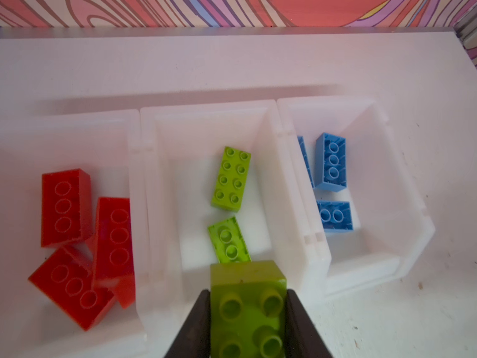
Looking from the camera, where would a wedge on the lime green lego near [247, 284] stop it from drifting sideways into the red lego near [66, 185], right or left?
A: left
B: right
A
In standard image coordinates, where y grows downward, which of the red lego near [66, 185] or the lime green lego near [247, 284] has the larger y value?
A: the lime green lego
B: the red lego
A
To grab the red lego near [66, 185] from the side while staying clear of the blue brick near [330, 153], approach from its right or left side, camera's view?
A: right
B: left
B
To bring the blue brick near [330, 153] into the middle of the view after focusing on the lime green lego near [247, 284], should I tell the operator to pan left or right?
A: right
B: left
A
Adding atmospheric haze in post, where far objects fade toward gray, which of the blue brick near [330, 153] or the lime green lego near [247, 284] would fade more toward gray?
A: the blue brick
B: the lime green lego
A
To bring the camera into contact with one of the lime green lego near [247, 284] or the red lego near [66, 185], which needs less travel?
A: the lime green lego
B: the red lego
A
